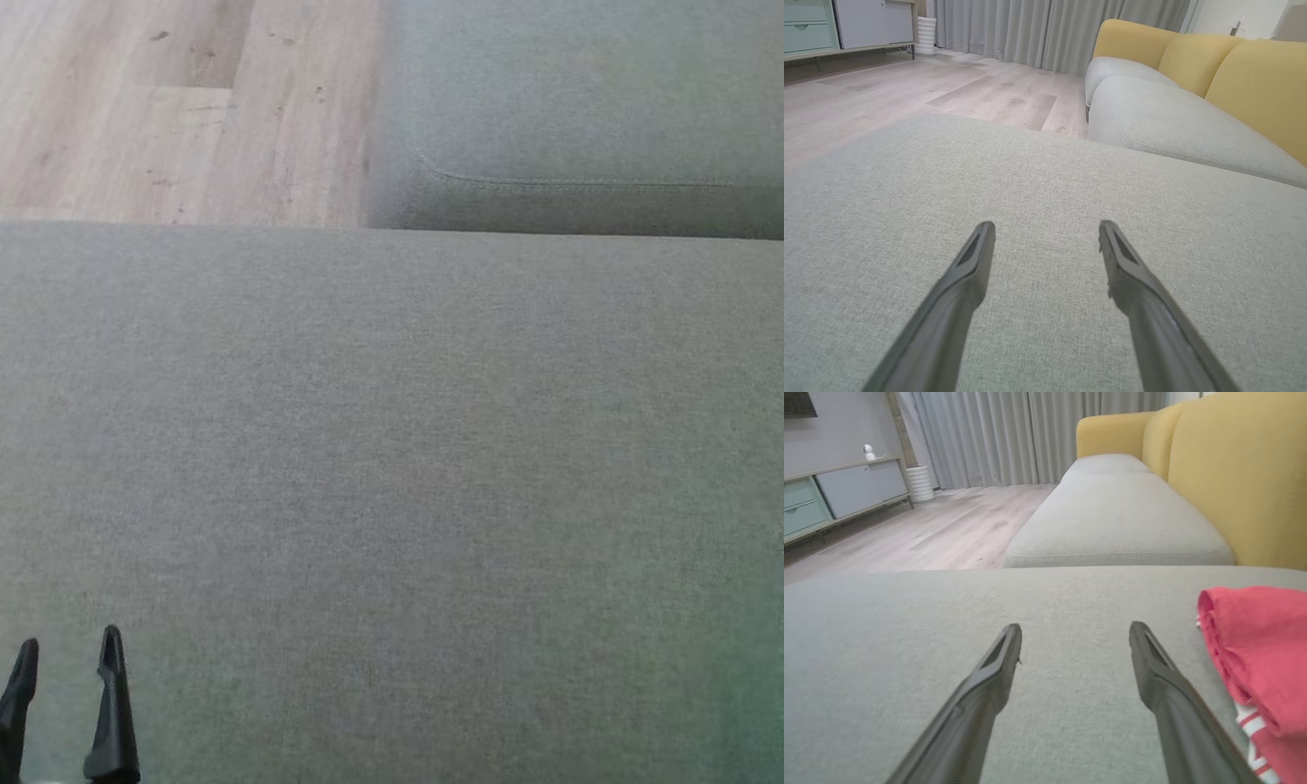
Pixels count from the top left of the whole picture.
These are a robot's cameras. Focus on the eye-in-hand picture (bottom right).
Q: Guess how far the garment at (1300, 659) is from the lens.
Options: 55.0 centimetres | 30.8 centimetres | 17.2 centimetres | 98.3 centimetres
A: 17.2 centimetres
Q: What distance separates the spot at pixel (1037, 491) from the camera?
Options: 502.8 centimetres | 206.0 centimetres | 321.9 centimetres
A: 321.9 centimetres
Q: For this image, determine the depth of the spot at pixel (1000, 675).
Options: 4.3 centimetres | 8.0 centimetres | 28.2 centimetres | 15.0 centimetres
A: 8.0 centimetres
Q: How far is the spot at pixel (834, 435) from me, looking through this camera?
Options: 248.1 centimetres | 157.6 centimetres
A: 248.1 centimetres
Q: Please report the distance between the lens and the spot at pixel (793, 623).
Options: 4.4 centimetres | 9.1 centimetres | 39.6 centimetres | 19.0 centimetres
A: 39.6 centimetres
